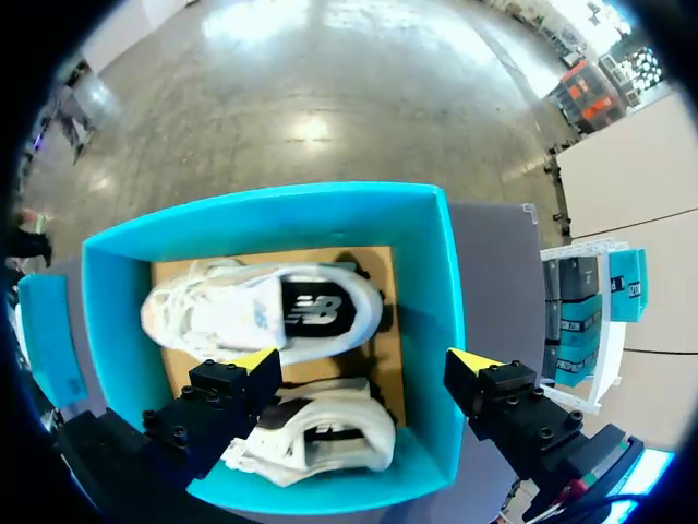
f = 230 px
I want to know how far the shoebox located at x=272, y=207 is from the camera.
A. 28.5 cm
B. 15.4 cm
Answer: B.
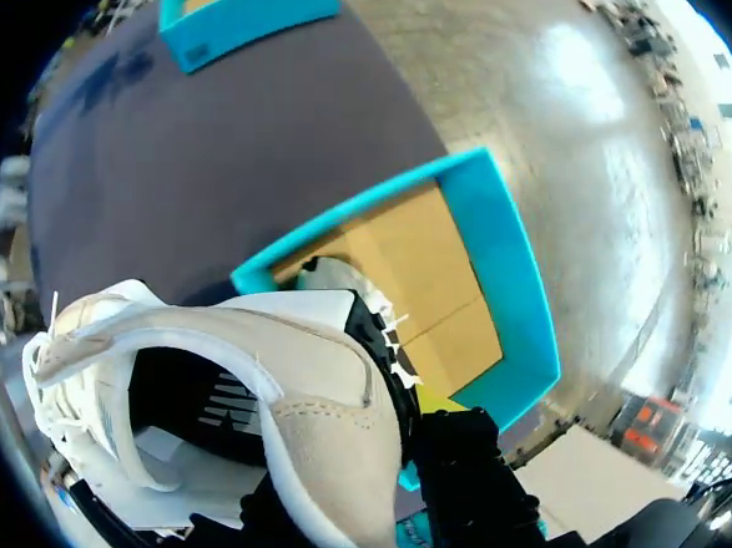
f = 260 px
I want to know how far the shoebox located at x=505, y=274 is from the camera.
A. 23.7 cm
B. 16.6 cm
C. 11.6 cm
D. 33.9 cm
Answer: D.
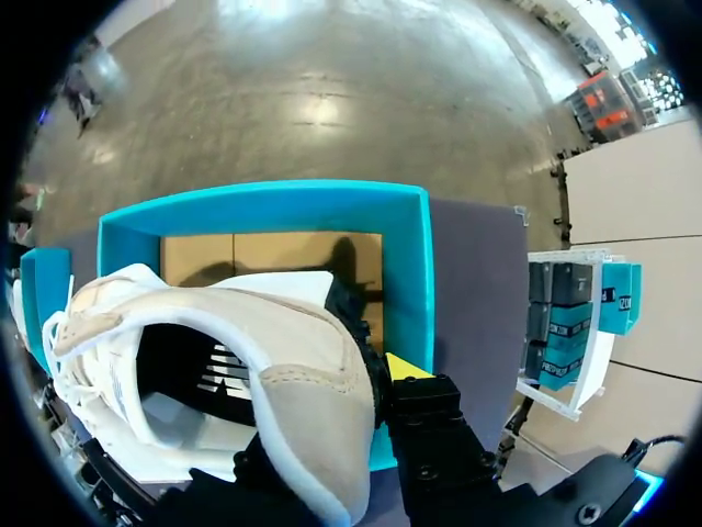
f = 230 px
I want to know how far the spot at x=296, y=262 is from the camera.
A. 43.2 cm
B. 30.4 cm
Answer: B.
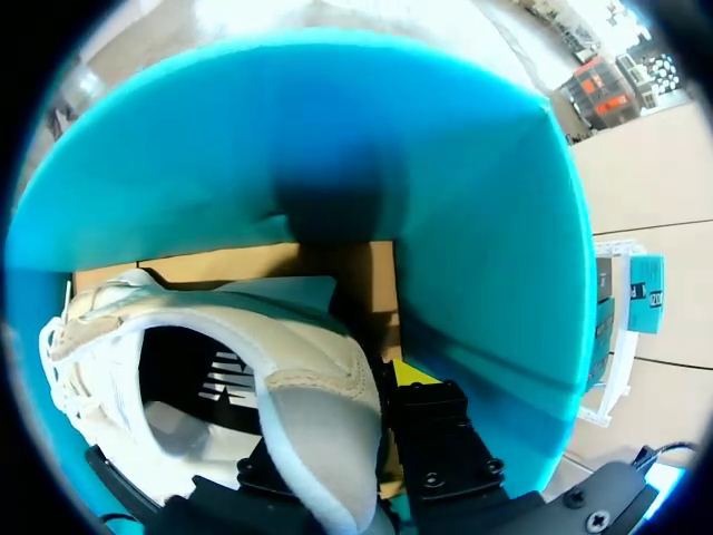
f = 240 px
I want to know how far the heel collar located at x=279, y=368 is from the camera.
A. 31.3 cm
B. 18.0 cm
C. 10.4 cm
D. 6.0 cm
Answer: D.
